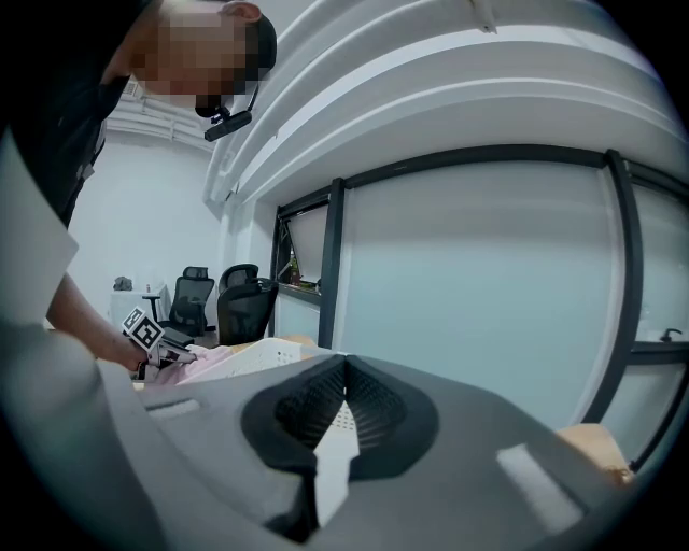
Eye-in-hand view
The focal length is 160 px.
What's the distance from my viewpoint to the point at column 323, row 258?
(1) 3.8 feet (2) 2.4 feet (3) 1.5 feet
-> (1)
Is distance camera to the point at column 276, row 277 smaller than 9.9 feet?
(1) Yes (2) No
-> (1)
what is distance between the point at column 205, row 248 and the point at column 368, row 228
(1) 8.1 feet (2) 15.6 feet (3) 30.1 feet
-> (1)
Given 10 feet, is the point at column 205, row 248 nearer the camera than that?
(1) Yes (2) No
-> (1)
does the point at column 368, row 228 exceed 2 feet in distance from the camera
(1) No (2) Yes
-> (2)
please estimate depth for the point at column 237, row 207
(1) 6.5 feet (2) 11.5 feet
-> (1)
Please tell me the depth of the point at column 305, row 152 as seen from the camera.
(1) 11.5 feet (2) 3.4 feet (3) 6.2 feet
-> (2)
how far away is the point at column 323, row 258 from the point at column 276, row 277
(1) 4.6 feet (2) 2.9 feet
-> (2)
